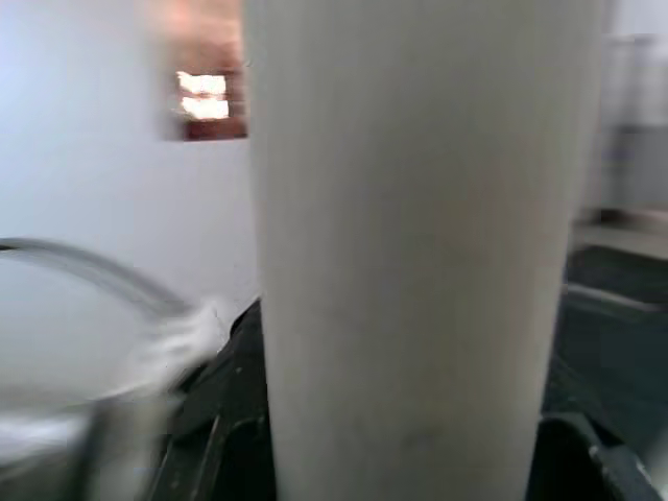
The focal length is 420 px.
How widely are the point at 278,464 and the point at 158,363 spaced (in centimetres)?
12.1

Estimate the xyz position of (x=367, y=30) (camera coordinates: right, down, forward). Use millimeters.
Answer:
(3, -21, 42)

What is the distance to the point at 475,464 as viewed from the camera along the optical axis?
5.5 centimetres

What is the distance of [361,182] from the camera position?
1.81 inches

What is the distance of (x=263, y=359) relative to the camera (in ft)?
0.220

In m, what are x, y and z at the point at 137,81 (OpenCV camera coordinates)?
(-0.380, -0.313, 0.807)

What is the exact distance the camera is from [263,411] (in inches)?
2.37

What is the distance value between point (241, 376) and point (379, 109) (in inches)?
1.76

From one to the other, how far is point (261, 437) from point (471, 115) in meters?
0.051

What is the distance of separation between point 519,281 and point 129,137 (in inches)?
34.65

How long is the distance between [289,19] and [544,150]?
32mm

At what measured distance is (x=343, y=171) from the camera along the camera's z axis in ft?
0.152

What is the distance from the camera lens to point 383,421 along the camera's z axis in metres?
0.053

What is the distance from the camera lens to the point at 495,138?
0.149 feet

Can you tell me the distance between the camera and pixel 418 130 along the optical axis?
4.4cm

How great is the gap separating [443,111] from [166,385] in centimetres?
15.9

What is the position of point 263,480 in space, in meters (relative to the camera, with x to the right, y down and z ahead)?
(-0.010, 0.034, 0.060)

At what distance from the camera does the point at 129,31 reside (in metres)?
0.800
